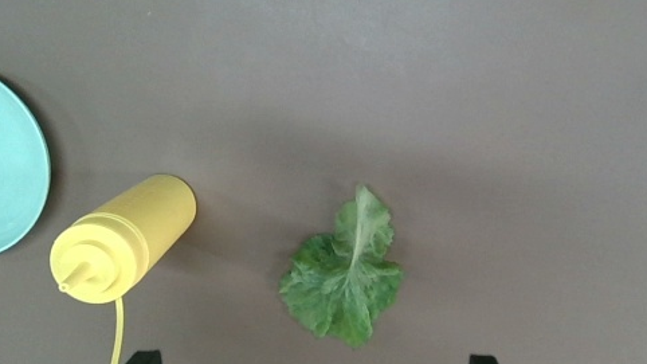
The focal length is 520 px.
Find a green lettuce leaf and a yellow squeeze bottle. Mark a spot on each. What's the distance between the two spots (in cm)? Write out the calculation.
Green lettuce leaf: pixel (341, 282), depth ≈ 52.6 cm
Yellow squeeze bottle: pixel (108, 249), depth ≈ 36.6 cm
Gap across the image ≈ 17.1 cm
Depth gap = 52.6 - 36.6 = 16.0 cm
Total distance = √(gap across the image² + depth gap²) = √(17.1² + 16.0²) = 23.4 cm
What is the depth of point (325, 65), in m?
0.498
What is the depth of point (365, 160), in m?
0.518
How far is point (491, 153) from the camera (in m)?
0.516
